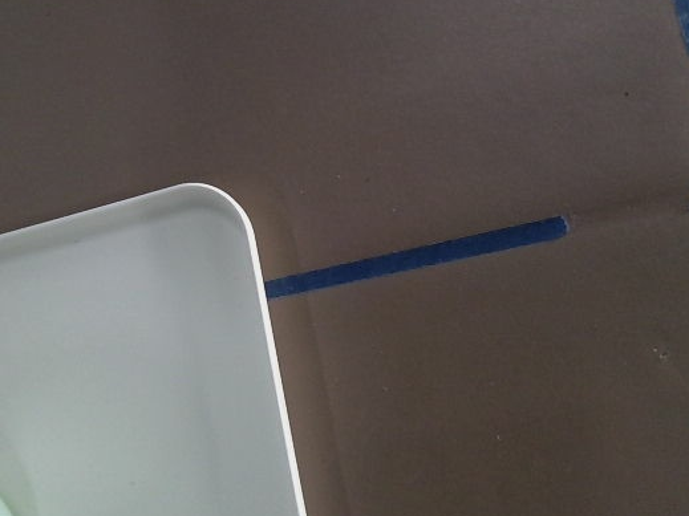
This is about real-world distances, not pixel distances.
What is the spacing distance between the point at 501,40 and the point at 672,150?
93 mm

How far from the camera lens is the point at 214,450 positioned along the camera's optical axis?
31.7cm

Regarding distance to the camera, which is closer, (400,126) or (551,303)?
(551,303)

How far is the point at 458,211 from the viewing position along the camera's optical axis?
0.293 m

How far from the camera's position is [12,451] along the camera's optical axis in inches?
13.66

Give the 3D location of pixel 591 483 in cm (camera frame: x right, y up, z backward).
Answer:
(10.9, -9.9, -27.5)

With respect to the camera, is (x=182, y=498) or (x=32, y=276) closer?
(x=182, y=498)

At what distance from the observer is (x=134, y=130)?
33.9 cm

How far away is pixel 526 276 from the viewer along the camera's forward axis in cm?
28.5

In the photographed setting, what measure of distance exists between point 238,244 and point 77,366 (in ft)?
0.378

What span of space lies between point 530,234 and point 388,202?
69mm

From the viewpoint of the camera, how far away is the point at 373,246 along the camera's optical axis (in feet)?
0.994

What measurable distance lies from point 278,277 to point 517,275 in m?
0.118

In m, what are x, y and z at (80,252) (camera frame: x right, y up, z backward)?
(-0.148, 0.003, -0.342)

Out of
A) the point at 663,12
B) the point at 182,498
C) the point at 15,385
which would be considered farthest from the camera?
the point at 15,385

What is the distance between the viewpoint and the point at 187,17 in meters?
0.334

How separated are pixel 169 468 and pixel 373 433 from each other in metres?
0.111

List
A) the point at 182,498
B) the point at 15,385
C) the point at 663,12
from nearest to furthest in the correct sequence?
the point at 663,12 < the point at 182,498 < the point at 15,385

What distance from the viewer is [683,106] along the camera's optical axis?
0.271 m

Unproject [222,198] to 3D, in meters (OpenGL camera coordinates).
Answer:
(-0.063, 0.031, -0.315)

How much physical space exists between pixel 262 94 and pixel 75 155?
0.117m

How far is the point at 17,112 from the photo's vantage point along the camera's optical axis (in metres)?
0.359
